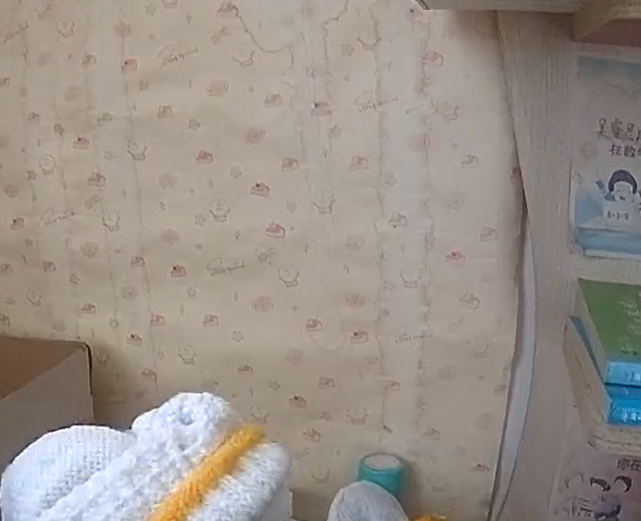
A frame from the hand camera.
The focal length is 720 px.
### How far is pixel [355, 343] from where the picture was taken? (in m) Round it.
0.41 m.

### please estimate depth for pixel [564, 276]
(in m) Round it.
0.35 m.

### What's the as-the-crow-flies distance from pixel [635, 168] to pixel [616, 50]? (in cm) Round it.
6 cm.

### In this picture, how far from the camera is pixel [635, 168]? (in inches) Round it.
13 in.

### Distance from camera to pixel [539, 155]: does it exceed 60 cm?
No.

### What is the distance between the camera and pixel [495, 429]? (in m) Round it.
0.40 m.

